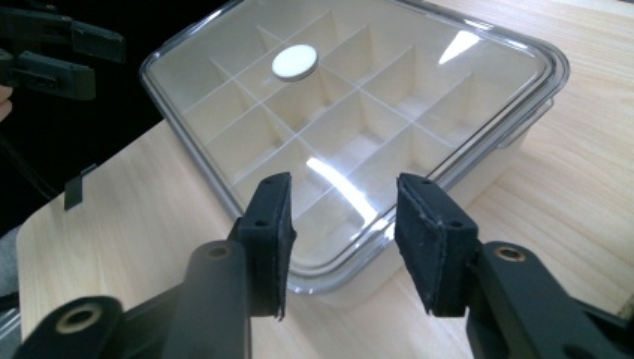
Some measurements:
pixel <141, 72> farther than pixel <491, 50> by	9.9 cm
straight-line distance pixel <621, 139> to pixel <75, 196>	50.5 cm
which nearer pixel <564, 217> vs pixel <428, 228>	pixel <428, 228>
